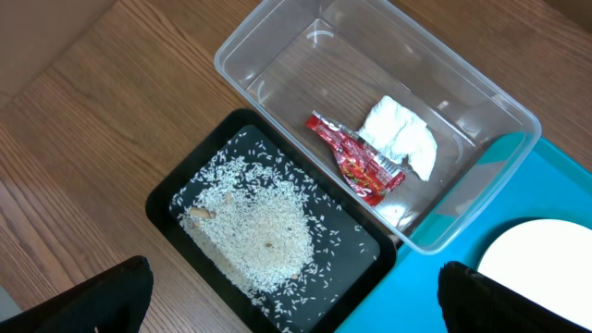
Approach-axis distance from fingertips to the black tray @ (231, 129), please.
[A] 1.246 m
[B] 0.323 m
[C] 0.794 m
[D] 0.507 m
B
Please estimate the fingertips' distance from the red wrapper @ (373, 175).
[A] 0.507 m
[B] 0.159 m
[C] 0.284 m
C
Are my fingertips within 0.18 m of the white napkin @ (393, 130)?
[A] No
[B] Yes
A
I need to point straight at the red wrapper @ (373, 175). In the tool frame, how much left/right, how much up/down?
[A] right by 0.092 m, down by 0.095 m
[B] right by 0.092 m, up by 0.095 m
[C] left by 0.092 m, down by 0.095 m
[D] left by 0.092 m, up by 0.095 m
A
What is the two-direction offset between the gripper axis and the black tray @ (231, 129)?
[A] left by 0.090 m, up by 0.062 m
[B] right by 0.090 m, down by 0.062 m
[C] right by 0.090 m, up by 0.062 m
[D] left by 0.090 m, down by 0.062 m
D
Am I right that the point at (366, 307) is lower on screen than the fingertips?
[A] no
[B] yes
B
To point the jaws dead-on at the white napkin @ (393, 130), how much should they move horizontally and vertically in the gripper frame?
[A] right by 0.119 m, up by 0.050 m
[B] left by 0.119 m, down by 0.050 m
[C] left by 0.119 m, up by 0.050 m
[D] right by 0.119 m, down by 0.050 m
D
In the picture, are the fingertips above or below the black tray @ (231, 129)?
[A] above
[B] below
B
